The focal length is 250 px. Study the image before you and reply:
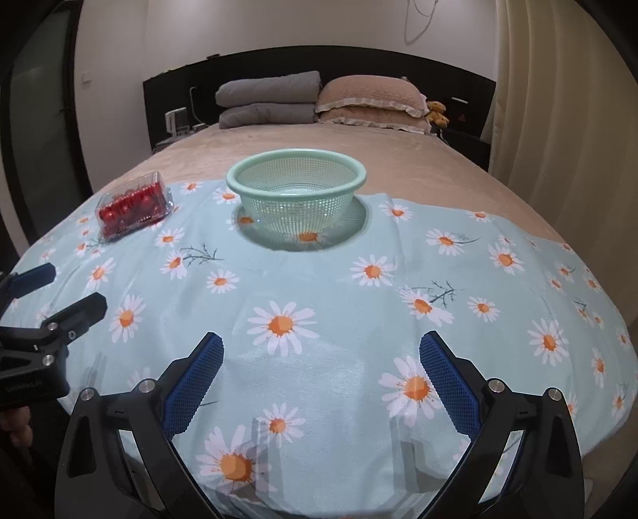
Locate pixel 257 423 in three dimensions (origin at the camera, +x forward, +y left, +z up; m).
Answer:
(0.158, 0.047, -0.122)

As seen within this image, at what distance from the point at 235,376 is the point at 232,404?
0.03 metres

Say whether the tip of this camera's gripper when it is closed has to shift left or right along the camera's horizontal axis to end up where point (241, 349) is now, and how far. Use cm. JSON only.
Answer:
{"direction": "left", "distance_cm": 6.9}

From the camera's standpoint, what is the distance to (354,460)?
0.14m

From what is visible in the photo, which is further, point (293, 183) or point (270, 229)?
point (293, 183)

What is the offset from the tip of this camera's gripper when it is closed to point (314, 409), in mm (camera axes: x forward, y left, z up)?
(38, 4, -75)

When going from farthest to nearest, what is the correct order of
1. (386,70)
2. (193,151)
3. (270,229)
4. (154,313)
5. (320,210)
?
(386,70) → (193,151) → (270,229) → (320,210) → (154,313)

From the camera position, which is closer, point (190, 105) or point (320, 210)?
point (320, 210)

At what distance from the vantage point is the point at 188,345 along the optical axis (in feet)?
0.66

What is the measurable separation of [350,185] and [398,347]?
19.9 cm

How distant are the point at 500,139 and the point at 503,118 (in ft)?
0.51

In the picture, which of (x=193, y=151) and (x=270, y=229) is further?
(x=193, y=151)

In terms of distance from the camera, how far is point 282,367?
0.625 ft

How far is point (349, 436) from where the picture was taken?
0.495 feet

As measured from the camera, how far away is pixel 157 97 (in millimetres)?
1465

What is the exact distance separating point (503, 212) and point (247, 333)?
56.7 centimetres

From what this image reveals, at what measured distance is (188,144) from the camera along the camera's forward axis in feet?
3.08

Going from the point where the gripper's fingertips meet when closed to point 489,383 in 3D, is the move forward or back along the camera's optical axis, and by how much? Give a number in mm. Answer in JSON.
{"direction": "back", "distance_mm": 67}

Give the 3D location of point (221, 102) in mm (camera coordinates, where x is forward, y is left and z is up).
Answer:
(1190, 599, 1010)

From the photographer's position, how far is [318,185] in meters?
0.44

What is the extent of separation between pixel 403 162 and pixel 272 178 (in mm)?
417

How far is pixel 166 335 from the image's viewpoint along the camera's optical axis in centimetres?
20.4

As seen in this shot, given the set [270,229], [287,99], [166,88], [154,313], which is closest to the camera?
[154,313]

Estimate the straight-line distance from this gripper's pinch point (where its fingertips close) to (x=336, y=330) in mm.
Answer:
96

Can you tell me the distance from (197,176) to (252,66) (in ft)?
4.94

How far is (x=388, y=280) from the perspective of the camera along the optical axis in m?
0.28

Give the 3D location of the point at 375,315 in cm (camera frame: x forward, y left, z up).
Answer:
(23.5, -5.6, -5.0)
